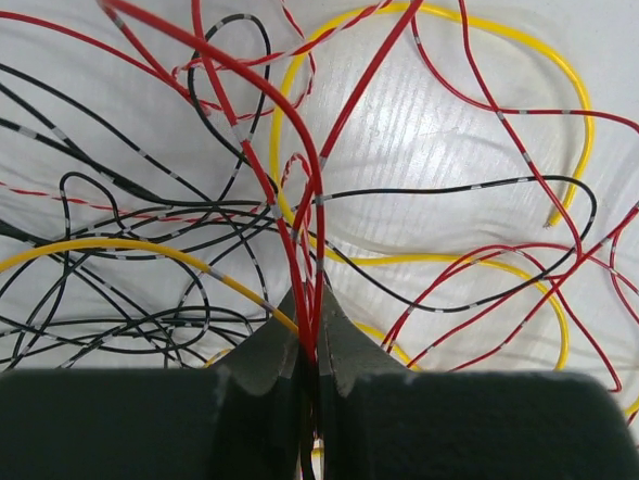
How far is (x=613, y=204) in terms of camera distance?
0.177 m

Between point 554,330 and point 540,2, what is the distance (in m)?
0.139

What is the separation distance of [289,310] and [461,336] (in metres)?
0.112

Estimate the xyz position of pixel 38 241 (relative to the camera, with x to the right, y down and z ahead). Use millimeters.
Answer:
(-110, 1, 160)

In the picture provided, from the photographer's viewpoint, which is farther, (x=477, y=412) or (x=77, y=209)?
(x=77, y=209)

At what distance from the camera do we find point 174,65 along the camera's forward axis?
14.2 cm

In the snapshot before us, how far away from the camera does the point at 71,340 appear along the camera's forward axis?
0.176 metres

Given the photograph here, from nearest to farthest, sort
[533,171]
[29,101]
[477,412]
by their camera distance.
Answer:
[477,412], [29,101], [533,171]

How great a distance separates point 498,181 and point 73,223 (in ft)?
0.544

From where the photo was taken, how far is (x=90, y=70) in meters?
0.140

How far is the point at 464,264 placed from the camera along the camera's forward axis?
0.181 m

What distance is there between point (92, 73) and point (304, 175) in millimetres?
80

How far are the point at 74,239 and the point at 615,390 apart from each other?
26.3cm

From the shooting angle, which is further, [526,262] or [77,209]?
[526,262]

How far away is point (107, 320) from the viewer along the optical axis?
0.574 ft

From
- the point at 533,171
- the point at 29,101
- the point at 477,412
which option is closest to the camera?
the point at 477,412

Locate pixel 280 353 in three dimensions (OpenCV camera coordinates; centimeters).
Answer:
(-0.8, 2.3, 8.5)

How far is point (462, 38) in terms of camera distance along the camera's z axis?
148 millimetres

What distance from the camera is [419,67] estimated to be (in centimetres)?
15.0

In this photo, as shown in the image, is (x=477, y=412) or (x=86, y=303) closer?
(x=477, y=412)

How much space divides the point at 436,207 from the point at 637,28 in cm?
9.3

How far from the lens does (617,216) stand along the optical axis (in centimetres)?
17.9

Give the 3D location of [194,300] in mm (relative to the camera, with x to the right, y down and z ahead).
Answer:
(-53, 25, 176)
